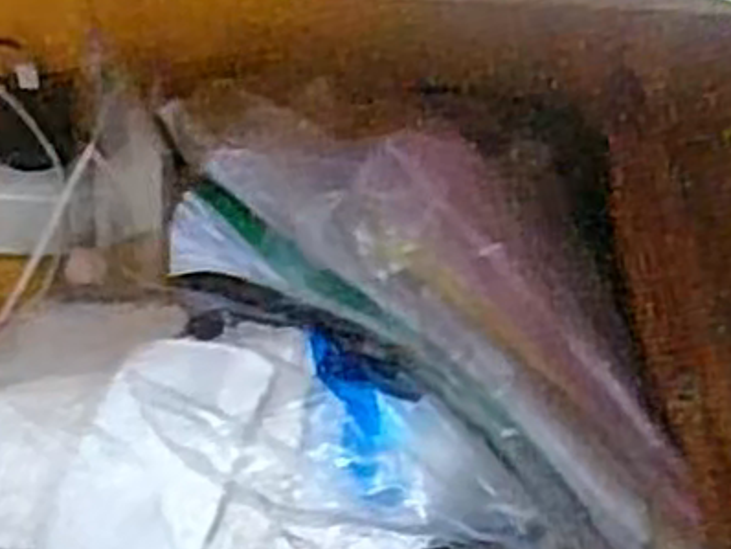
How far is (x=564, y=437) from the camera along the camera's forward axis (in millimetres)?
635

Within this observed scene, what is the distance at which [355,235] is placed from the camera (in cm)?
62.2

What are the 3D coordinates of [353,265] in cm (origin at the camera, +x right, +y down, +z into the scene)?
(-0.6, -0.4, 62.1)

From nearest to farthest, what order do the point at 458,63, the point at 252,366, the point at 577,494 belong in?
the point at 252,366
the point at 577,494
the point at 458,63

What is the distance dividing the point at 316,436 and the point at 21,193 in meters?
0.371

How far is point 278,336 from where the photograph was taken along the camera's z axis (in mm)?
598

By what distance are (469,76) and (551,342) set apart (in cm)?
18.1

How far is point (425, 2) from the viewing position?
0.770m

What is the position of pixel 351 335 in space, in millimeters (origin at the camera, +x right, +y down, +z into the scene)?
(-6, 28, 621)

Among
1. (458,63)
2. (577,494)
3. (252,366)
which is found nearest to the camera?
(252,366)

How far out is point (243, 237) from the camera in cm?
62.6

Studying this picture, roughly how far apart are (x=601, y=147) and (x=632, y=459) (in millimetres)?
178

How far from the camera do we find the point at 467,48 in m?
0.771

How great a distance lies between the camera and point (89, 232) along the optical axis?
2.724 ft

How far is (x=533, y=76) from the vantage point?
0.762 metres

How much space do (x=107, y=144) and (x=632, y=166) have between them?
310 mm

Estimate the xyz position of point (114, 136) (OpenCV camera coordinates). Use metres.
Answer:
(-0.152, -0.083, 0.815)

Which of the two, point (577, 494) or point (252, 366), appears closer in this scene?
point (252, 366)

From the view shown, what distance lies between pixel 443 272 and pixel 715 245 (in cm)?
16.4

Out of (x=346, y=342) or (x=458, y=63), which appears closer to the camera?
(x=346, y=342)

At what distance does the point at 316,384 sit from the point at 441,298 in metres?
0.086

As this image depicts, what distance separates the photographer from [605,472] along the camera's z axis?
64.6 cm
